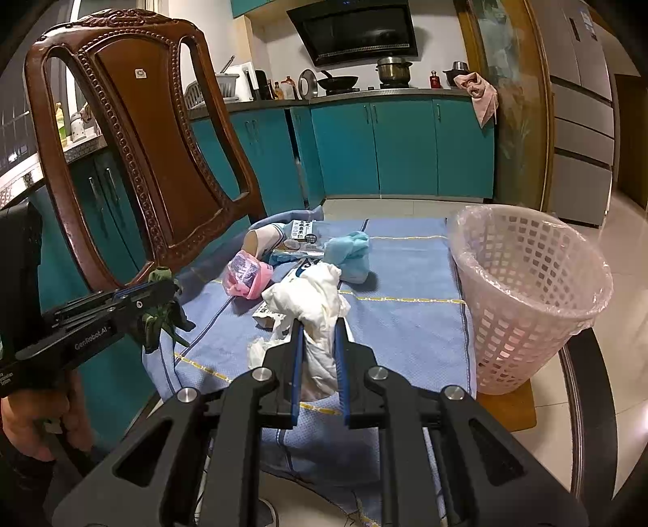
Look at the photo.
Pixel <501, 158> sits 118.0 centimeters from the camera.
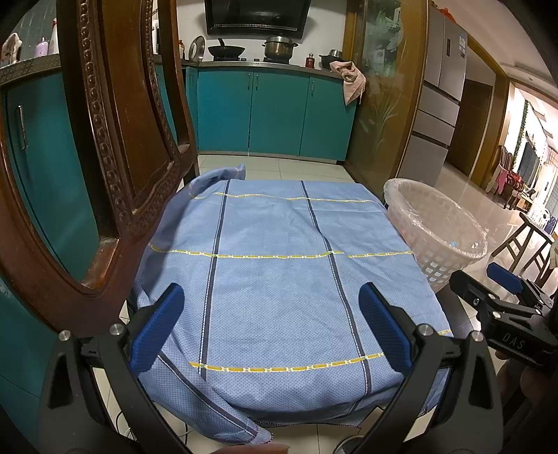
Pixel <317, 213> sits 39.0 centimeters from the camera.
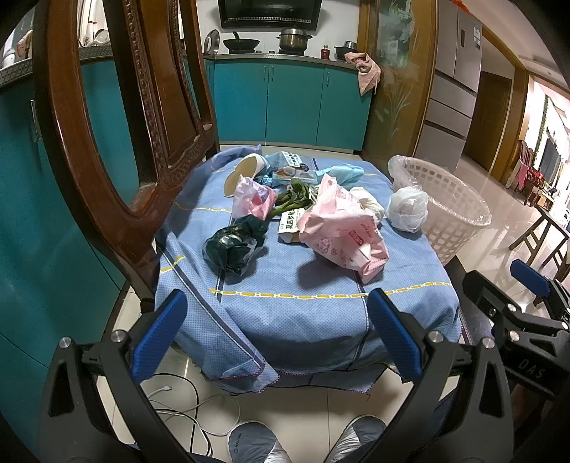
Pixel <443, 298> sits 21.7 centimeters from the camera.
